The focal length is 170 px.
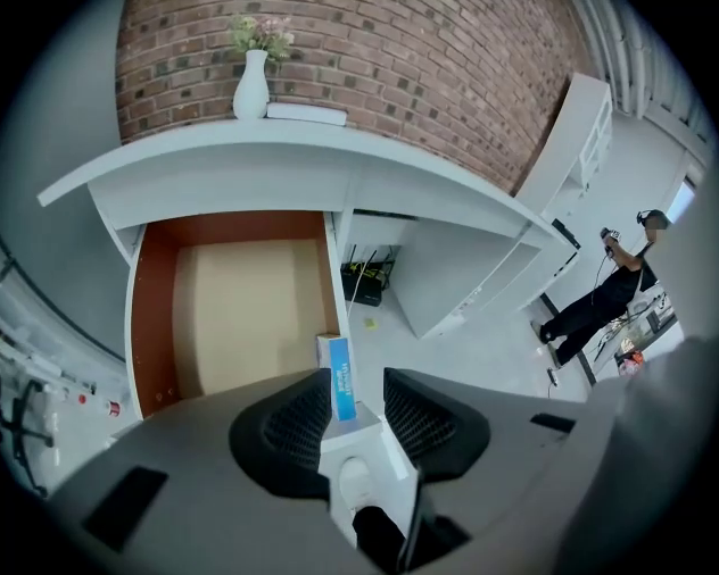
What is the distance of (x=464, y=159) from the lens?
0.746 metres

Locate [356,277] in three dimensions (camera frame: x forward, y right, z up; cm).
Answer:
(100.6, -1.7, 5.7)

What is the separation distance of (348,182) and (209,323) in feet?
0.998

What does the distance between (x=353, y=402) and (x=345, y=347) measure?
0.061 m

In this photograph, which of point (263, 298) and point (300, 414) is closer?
point (300, 414)

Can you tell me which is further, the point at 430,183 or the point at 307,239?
the point at 307,239

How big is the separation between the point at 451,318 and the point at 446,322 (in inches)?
1.95

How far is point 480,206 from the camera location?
0.247m

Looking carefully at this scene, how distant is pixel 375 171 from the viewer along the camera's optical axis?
0.160m

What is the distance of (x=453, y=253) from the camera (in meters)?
0.646

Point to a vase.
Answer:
(253, 83)

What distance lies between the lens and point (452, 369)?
0.827 metres

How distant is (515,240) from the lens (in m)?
0.405

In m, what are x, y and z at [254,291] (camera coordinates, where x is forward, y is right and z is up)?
(0.277, -0.184, -0.007)

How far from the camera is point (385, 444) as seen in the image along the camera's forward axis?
55.3cm

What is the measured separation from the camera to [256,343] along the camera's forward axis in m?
0.254

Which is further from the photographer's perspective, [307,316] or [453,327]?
[453,327]

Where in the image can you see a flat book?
(306, 113)

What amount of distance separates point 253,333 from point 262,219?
0.645 feet
